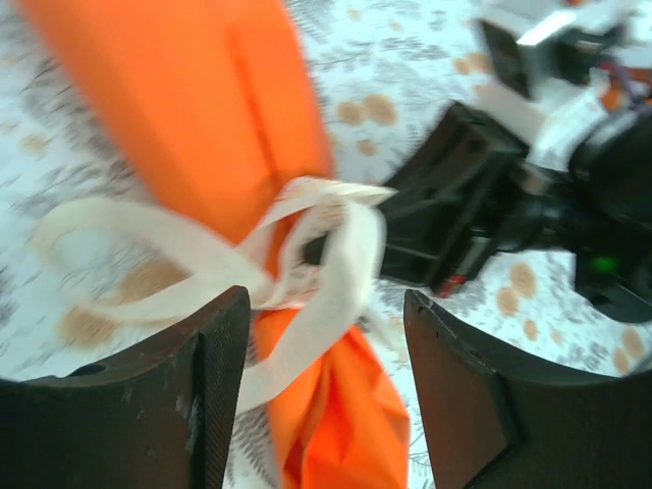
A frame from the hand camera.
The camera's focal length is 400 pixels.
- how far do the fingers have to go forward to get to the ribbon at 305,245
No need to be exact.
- 0.07 meters from the fingertips.
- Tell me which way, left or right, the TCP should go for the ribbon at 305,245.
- Easy: left.
